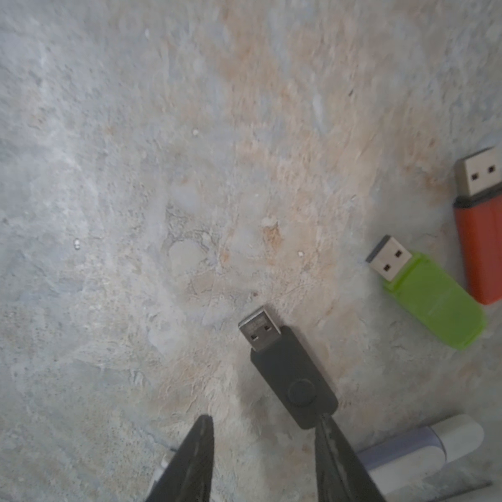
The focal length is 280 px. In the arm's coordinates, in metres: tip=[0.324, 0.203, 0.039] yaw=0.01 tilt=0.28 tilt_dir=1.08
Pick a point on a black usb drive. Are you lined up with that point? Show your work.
Black usb drive: pixel (279, 356)
Spot straight below the gripper: (256, 379)
Offset right in the image ≈ 0.007 m
Offset up in the image ≈ 0.014 m
Image right, in the arm's axes = (cos(yaw), sin(yaw)) = (cos(0.01), sin(0.01)) = (1.000, 0.010)
Image up, in the arm's axes = (-sin(yaw), cos(yaw)) = (-0.010, 1.000)
Move = offset right × image right + offset up × image up = 0.007 × (1.000, 0.010) + 0.014 × (-0.010, 1.000) = (0.007, 0.014) m
Target = tip + move = (0.324, 0.203) + (0.007, 0.014) = (0.331, 0.217) m
Length of the move = √(0.007² + 0.014²) = 0.016 m
Lined up (within 0.02 m)? 0.016 < 0.02, so yes
